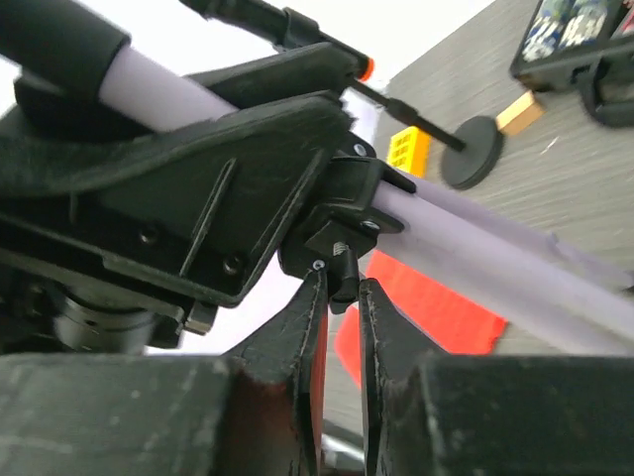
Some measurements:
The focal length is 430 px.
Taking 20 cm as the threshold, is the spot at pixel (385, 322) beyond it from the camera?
No.

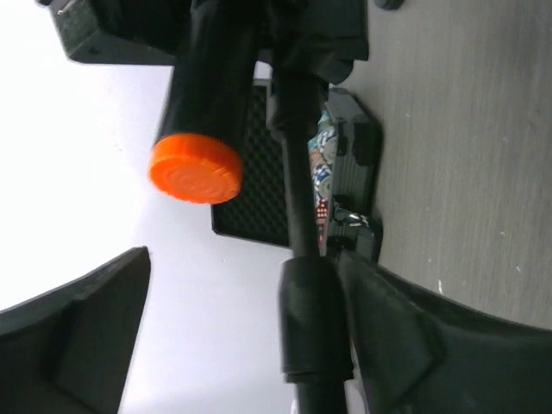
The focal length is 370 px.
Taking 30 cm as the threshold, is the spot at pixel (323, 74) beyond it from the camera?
No.

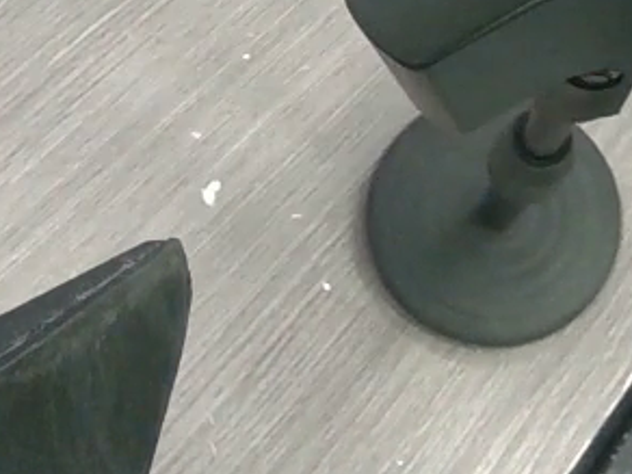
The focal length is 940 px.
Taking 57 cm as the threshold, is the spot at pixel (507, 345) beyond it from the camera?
No.

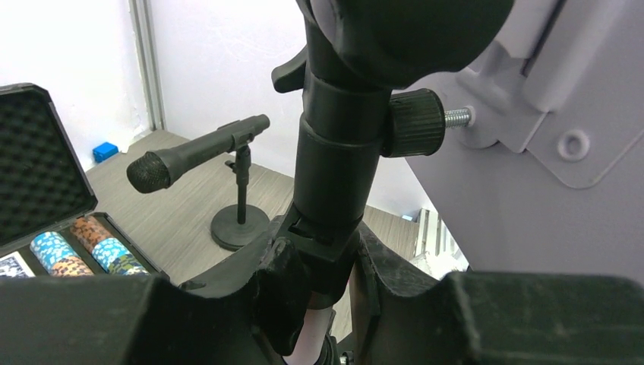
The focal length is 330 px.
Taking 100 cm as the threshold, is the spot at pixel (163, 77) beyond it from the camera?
No.

